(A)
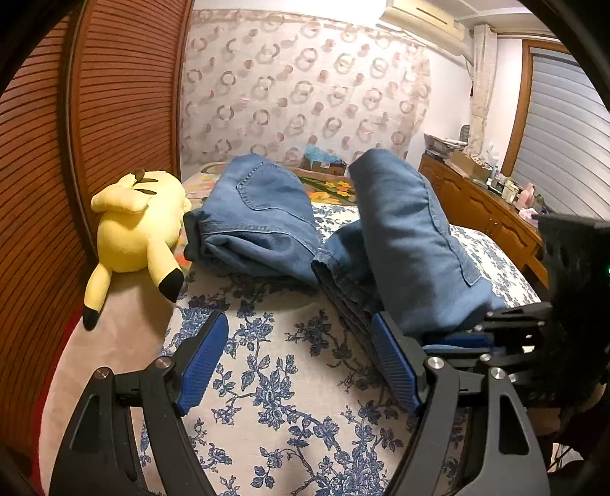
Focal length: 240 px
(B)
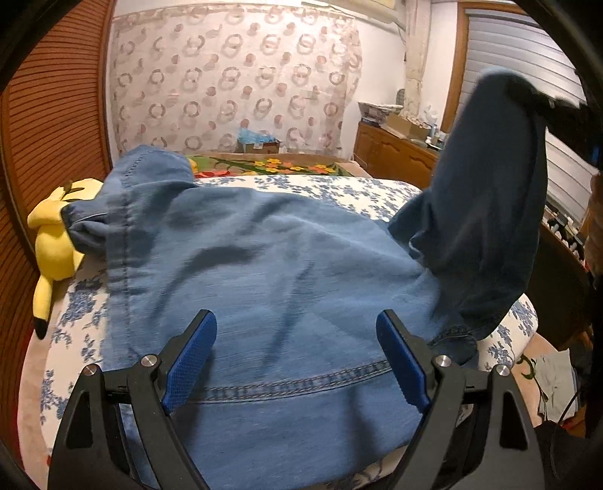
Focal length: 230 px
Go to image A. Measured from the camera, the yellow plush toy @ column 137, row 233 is 408 mm away.
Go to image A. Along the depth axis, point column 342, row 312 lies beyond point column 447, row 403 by 182 mm.
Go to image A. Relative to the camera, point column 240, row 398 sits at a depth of 153 mm.
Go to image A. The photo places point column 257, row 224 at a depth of 232 mm.
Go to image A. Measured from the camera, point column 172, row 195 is 581 mm away.
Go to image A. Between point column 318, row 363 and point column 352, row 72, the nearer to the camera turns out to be point column 318, row 363.
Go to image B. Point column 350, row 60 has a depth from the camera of 1535 mm.
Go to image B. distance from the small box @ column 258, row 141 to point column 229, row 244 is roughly 1809 mm
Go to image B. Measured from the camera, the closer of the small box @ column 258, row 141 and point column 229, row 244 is point column 229, row 244.
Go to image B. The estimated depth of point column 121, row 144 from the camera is 1469 mm.
